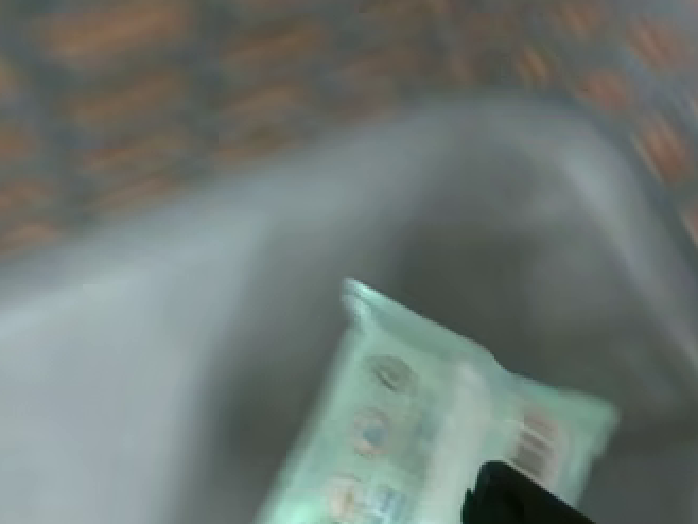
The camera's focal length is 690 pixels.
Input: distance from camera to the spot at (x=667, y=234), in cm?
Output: about 24.0cm
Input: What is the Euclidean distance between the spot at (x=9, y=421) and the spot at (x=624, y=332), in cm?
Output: about 19.3cm
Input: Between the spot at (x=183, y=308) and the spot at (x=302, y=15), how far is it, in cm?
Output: about 9.8cm
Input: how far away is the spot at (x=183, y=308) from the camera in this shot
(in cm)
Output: about 20.4cm
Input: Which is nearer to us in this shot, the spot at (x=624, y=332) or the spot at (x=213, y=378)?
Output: the spot at (x=213, y=378)
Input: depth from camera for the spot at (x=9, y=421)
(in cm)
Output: about 18.2cm
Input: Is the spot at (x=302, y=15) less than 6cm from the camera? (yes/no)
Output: no
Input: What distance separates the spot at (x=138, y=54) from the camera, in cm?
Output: about 12.8cm
